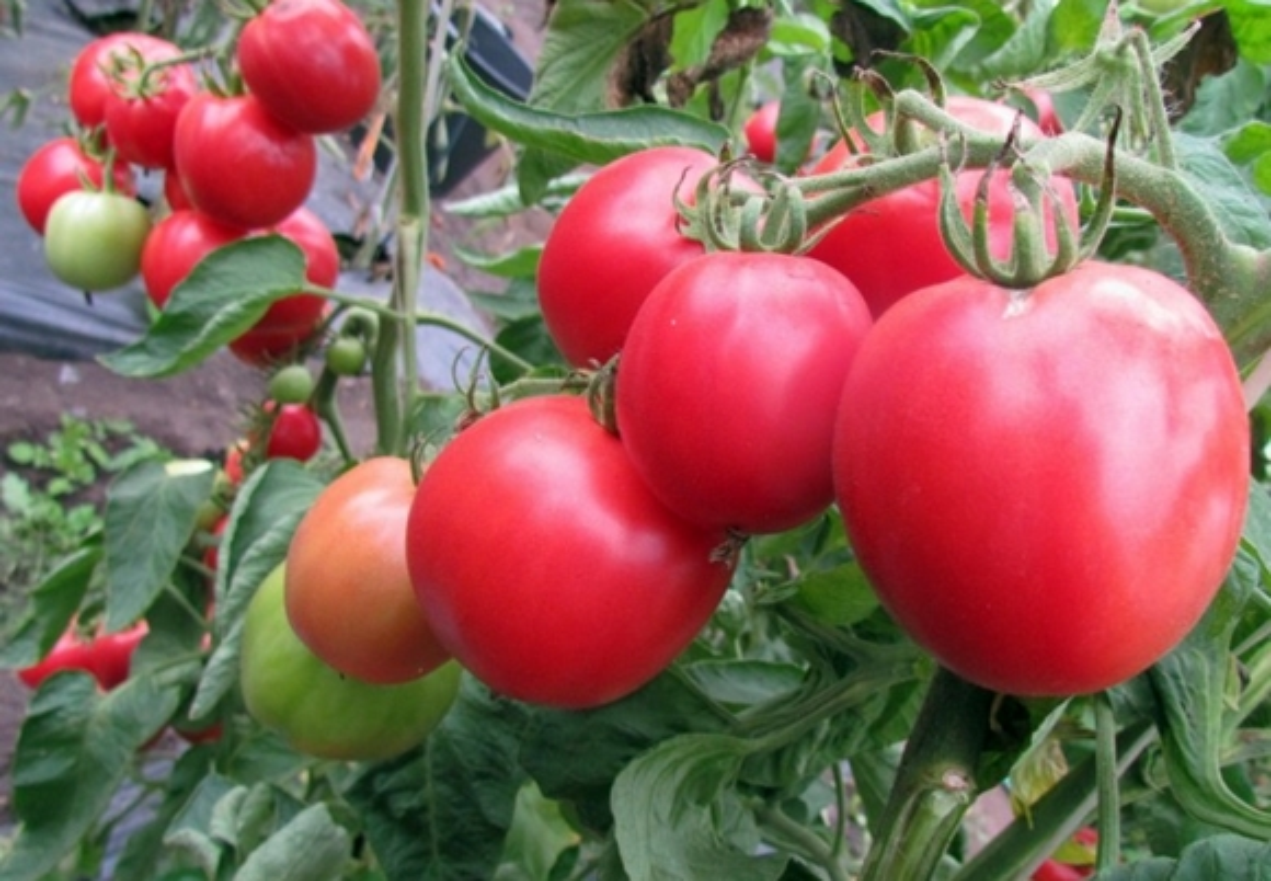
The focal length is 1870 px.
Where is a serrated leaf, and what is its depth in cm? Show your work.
Pixel: (584, 126)
Opposite edges: (454, 95), (722, 145)
Apparent size = sqrt((722 - 454)^2 + (145 - 95)^2) = 273 px
Physical size: about 7.3 cm
Depth = focal length * physical size / apparent size = 1870 * 7.3 / 273 = 50.0 cm
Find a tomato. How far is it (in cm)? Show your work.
Pixel: (1046, 474)
Opposite edges: (1015, 693), (1077, 268)
Apparent size = sqrt((1077 - 1015)^2 + (693 - 268)^2) = 429 px
Physical size: about 8.1 cm
Depth = focal length * physical size / apparent size = 1870 * 8.1 / 429 = 35.3 cm
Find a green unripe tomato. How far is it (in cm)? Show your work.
Pixel: (331, 693)
Opposite edges: (242, 649), (426, 735)
Apparent size = sqrt((426 - 242)^2 + (735 - 649)^2) = 203 px
Physical size: about 6.1 cm
Depth = focal length * physical size / apparent size = 1870 * 6.1 / 203 = 56.2 cm
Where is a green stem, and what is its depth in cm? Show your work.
Pixel: (1107, 783)
Opposite edges: (1103, 693), (1109, 871)
Apparent size = sqrt((1109 - 1103)^2 + (871 - 693)^2) = 178 px
Physical size: about 4.3 cm
Depth = focal length * physical size / apparent size = 1870 * 4.3 / 178 = 45.2 cm
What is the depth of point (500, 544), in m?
0.424
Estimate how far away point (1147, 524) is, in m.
0.352
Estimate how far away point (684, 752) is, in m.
0.487
